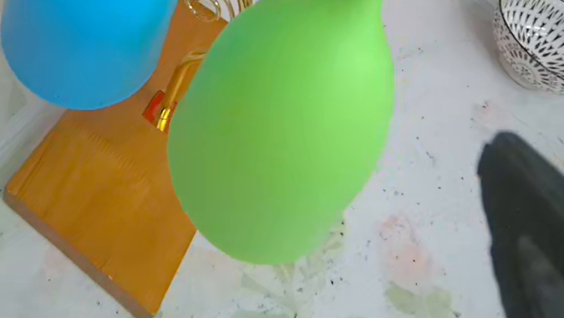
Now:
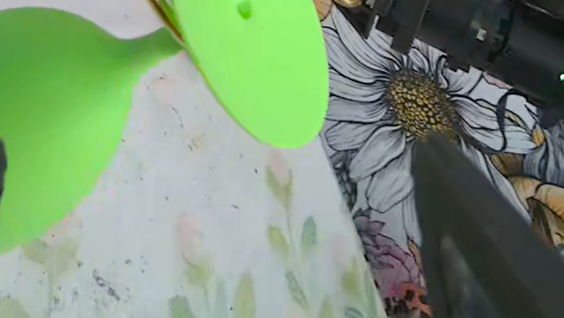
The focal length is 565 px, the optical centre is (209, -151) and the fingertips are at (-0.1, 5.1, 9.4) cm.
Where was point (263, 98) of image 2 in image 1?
out of view
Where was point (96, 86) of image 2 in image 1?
[341, 25]
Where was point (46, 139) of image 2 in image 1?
[314, 83]
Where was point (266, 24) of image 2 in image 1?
out of view
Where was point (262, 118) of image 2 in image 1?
out of view
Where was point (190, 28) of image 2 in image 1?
out of view
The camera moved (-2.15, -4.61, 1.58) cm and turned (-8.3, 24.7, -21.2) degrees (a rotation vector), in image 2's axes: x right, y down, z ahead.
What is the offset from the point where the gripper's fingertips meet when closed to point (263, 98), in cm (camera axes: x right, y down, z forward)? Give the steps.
Match in image 1: out of view, so can't triangulate
Estimated depth ≈ 14.9 cm
Right of the camera ≈ 1.4 cm
Down from the camera ≈ 6.1 cm
Offset = (right, down, depth) - fingertips = (1.4, 6.1, 14.9) - (-0.1, 5.1, 9.4) = (1.5, 1.0, 5.5) cm
Between the fingers? no
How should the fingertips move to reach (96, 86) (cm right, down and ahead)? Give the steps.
Match in image 1: (341, 25)
Lens distortion: small
Without the rotation = (341, 25) rotated by (8.3, -24.7, 21.2) degrees = (42, -69)
Disparity in y = -69 - 86 = -155 px
Pixels from centre = -69 - (-151) = 82 px
Depth = (focal length × move down - pixels from centre × move ahead) / disparity = (565 × (-4.61) - 82 × 1.58) / (-155) = (-2604.65 - 129.56) / (-155) = -2734.21 / (-155) = 17.6 cm
Right of the camera ≈ -3.5 cm
Down from the camera ≈ 6.9 cm
Offset = (right, down, depth) - fingertips = (-3.5, 6.9, 17.6) - (-0.1, 5.1, 9.4) = (-3.4, 1.8, 8.2) cm
Between the fingers? no
